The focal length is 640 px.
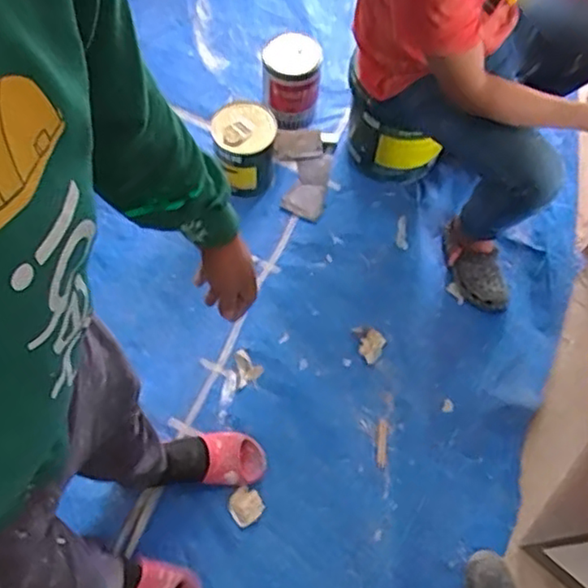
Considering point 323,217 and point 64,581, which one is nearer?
point 64,581

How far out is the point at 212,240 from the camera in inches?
28.08

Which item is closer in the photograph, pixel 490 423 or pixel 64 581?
pixel 64 581

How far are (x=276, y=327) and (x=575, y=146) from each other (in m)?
1.036

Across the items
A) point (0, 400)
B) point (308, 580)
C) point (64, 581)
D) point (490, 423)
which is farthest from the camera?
point (490, 423)

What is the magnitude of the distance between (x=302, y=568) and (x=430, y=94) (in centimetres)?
105.1

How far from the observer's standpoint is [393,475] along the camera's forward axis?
1495mm

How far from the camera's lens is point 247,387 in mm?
1568

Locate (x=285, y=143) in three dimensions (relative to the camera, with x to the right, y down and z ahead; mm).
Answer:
(-25, -438, 1860)

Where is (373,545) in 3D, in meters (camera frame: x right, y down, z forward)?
(0.180, 0.565, 1.439)

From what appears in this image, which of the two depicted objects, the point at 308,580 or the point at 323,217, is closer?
the point at 308,580

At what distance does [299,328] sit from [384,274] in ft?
0.900

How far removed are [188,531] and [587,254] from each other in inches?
49.94

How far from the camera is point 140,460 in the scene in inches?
50.88

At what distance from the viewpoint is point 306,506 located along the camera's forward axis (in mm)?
1453

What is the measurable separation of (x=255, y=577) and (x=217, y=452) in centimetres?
27.8

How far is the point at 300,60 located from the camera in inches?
69.64

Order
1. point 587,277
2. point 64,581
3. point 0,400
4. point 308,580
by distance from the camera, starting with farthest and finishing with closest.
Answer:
point 587,277 → point 308,580 → point 64,581 → point 0,400

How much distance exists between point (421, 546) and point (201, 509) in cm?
50.3

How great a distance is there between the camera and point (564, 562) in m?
1.318

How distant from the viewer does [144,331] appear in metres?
1.616

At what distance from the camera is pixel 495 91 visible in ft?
4.017

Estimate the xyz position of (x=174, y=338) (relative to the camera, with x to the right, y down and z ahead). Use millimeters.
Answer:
(-303, 112, 1616)
